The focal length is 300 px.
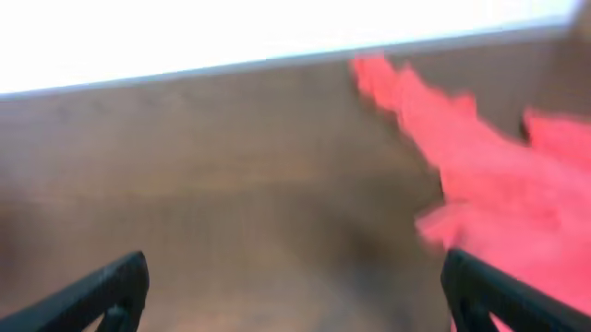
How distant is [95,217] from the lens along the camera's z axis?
44.8cm

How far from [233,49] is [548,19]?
65.6 cm

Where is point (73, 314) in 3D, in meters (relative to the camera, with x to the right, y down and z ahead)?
(-0.047, 0.032, 0.064)

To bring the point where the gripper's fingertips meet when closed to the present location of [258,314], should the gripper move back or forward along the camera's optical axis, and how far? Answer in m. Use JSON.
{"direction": "forward", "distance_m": 0.239}

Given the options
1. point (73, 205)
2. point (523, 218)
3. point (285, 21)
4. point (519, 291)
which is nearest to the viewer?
point (519, 291)

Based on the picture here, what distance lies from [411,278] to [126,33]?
2.250ft

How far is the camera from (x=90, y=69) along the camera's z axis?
26.70 inches

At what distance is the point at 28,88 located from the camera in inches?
28.12

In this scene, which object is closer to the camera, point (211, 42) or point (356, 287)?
point (356, 287)

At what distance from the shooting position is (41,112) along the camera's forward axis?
64.8cm

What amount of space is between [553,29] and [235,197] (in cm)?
71.4

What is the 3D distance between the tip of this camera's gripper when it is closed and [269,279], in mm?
283

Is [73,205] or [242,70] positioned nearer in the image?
[73,205]

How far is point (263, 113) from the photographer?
0.553m

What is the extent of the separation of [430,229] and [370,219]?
0.072m

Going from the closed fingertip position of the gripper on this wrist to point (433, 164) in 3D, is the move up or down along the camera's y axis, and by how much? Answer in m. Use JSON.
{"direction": "up", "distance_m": 0.035}

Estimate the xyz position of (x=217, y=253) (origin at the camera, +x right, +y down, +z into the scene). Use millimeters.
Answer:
(-97, 115, 387)

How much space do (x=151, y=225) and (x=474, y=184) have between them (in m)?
0.434

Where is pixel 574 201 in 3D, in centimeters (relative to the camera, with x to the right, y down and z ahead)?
(30.7, 4.0, 32.3)

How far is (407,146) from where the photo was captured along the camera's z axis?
461mm

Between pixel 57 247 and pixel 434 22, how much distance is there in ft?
2.535

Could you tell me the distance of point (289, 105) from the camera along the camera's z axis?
559mm

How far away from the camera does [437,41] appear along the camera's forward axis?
0.631 m

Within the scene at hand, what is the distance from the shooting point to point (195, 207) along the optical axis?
43.7 cm

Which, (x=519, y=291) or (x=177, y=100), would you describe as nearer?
(x=519, y=291)

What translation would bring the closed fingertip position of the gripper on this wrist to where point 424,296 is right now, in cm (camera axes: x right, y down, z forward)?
(14.4, 10.9, 23.0)

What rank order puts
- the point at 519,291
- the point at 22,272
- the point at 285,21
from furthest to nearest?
1. the point at 285,21
2. the point at 22,272
3. the point at 519,291
